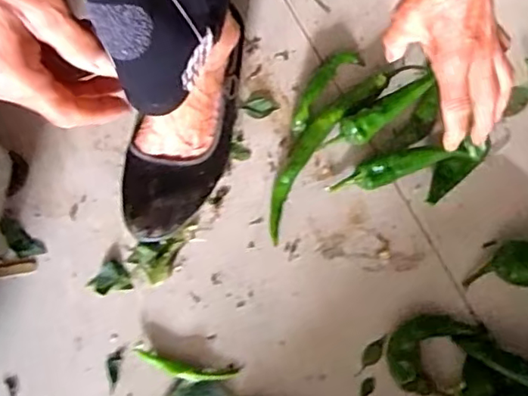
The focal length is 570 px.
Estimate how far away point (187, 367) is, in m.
0.472
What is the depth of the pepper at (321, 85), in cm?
56.2
